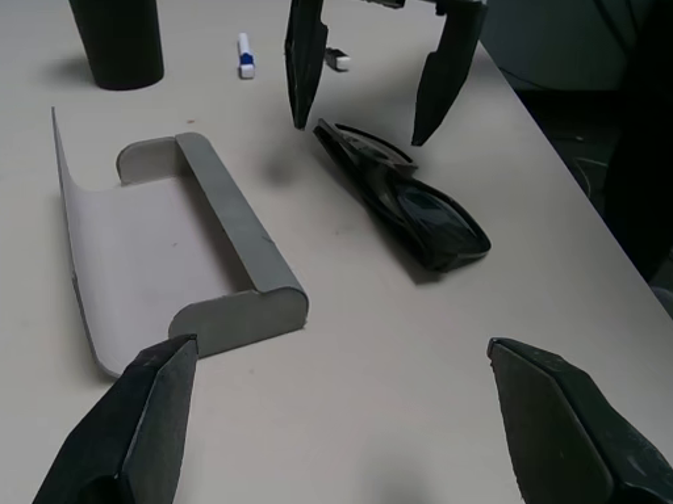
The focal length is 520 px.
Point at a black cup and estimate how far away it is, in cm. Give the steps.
Pixel: (113, 8)
Edge pixels: (80, 34), (158, 26)
Size in pixels = √((158 − 80)² + (34 − 26)²) = 78 px
True size ≈ 6.1 cm
Depth = focal length × true size ÷ size in pixels = 520 × 6.1 ÷ 78 = 40.7 cm
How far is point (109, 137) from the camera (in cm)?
35.8
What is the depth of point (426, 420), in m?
0.18
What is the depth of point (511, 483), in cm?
16.1
